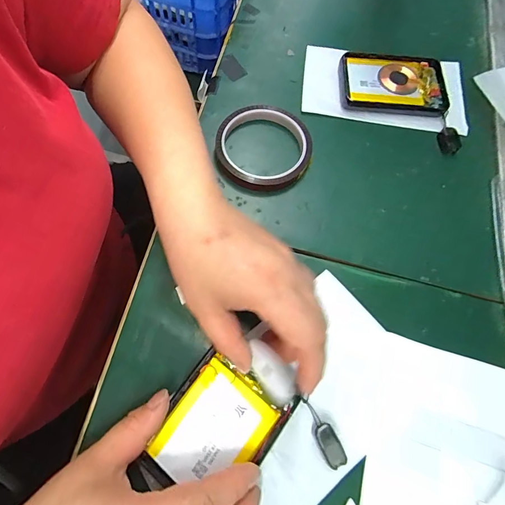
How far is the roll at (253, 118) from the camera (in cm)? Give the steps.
Endpoints: (214, 149), (312, 149)
Actual span ≈ 9.7 cm
Span in pixels = 312 - 214 = 98 px
Focal length ≈ 350 px
Distance from the camera = focal length * actual span / span in pixels = 350 * 9.7 / 98 = 34.6 cm
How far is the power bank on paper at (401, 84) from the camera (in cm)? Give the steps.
Endpoints: (340, 80), (446, 89)
Actual span ≈ 11.4 cm
Span in pixels = sqrt((446 - 340)^2 + (89 - 80)^2) = 106 px
Distance from the camera = focal length * actual span / span in pixels = 350 * 11.4 / 106 = 37.6 cm
